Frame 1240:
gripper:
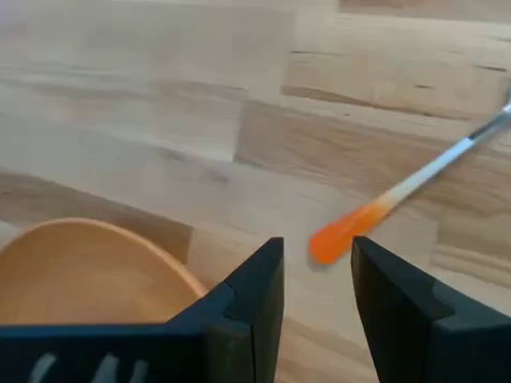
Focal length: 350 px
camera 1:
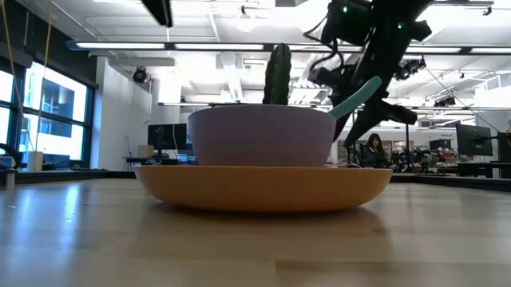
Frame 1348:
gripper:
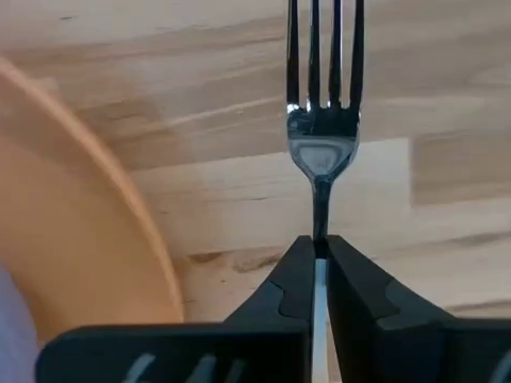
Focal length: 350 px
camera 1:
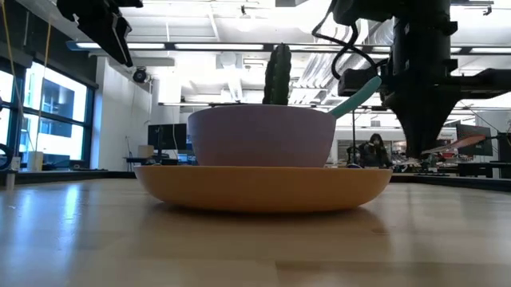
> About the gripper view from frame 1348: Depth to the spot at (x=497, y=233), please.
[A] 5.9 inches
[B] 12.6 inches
[A]
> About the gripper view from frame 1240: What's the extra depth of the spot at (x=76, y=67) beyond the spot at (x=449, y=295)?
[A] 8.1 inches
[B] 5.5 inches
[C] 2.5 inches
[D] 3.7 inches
[A]
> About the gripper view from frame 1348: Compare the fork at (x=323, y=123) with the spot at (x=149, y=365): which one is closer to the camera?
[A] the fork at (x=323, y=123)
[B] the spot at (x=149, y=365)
[B]
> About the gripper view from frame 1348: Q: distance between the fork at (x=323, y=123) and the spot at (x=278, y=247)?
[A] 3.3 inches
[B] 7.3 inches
[A]
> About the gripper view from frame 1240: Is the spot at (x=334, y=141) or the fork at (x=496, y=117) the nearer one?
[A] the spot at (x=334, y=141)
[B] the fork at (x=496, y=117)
[B]
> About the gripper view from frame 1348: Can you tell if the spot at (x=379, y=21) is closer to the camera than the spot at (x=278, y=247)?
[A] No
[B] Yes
[B]
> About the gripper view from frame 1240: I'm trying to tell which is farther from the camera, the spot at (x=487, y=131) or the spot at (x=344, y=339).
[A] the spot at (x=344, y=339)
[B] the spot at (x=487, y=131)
[A]
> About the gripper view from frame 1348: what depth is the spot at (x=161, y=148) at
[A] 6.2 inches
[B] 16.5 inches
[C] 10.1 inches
[A]
